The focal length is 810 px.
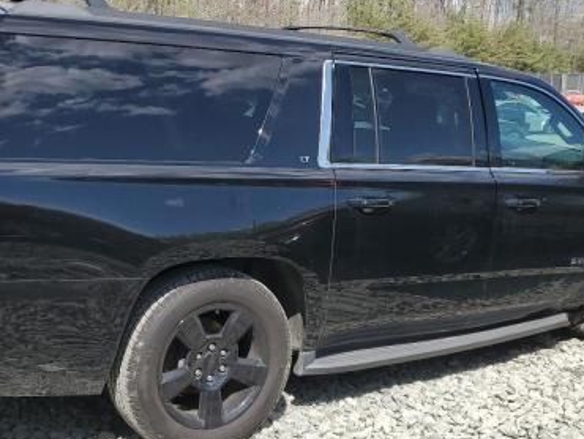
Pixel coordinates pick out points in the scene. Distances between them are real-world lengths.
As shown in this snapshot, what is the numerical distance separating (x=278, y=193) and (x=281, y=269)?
0.37 meters

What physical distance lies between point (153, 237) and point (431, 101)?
5.84 feet

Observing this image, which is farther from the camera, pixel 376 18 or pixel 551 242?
pixel 376 18

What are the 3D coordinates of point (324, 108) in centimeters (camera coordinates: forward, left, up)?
(379, -15, 52)

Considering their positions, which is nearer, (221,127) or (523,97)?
(221,127)

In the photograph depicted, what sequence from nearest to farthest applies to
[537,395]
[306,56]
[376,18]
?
[306,56] < [537,395] < [376,18]

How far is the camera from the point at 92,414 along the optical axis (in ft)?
13.0

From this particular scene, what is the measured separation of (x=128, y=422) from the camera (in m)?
3.43

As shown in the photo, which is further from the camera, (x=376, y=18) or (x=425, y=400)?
(x=376, y=18)

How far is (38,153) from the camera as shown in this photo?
9.95 feet

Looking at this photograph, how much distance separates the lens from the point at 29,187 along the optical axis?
2.97 metres

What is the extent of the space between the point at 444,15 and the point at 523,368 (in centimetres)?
5890

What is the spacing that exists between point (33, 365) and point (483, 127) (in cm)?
266

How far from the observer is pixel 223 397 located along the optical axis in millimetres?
3680

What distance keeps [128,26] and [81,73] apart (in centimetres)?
30

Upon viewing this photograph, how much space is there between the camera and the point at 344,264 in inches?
149

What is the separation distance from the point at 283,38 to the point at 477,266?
161cm

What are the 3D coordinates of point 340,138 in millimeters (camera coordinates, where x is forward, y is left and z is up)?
(3817, -226, 381)

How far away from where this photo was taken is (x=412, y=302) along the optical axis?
4.14m

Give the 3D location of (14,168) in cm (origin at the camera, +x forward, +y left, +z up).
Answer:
(296, 102, 19)

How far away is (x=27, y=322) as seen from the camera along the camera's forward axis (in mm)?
3054

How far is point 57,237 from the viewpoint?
302 cm

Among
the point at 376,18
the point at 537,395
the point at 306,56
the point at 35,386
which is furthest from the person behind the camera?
the point at 376,18
